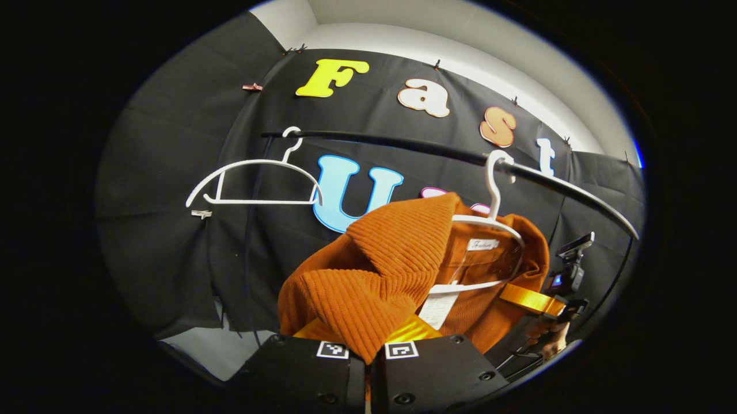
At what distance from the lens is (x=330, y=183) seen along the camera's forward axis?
675 mm

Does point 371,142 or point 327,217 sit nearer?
point 371,142

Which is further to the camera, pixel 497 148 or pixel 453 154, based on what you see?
pixel 497 148

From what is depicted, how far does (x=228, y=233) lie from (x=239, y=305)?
0.48 m

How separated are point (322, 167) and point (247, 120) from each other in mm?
527

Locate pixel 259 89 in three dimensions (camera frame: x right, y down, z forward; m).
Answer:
(-0.570, -0.723, 0.639)

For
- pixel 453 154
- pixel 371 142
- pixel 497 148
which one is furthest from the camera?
pixel 497 148

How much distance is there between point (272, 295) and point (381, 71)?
1.34m

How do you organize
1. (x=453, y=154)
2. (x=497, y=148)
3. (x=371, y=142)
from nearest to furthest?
(x=453, y=154) → (x=371, y=142) → (x=497, y=148)

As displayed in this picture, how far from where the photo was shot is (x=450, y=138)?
2.136ft

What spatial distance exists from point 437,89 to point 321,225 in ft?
2.86

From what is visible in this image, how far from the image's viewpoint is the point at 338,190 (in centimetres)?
67.3

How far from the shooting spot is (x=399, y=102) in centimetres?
64.9

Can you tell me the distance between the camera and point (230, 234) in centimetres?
70.5

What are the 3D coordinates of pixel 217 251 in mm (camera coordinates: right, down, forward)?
(-785, 242, 699)

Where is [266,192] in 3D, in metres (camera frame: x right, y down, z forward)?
(-0.429, -0.085, 0.694)

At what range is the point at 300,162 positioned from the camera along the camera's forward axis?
0.69 meters

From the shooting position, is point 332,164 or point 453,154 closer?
point 453,154

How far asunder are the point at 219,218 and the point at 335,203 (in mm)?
621

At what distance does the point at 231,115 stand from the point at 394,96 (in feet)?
2.58

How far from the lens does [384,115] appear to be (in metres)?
0.66

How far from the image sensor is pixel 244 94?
59.5cm

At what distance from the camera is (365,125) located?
660 mm
